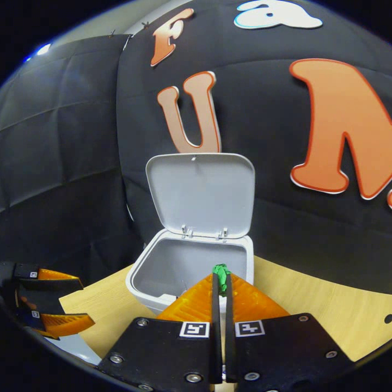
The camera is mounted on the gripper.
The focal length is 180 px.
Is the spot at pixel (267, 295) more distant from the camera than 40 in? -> No.
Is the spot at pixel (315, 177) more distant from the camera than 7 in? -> Yes.
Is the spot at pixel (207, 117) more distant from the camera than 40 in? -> No.
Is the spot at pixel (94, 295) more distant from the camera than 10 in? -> Yes.
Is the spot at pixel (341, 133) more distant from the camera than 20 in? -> No.
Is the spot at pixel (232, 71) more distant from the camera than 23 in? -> No.
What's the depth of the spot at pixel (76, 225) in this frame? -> 30 in.
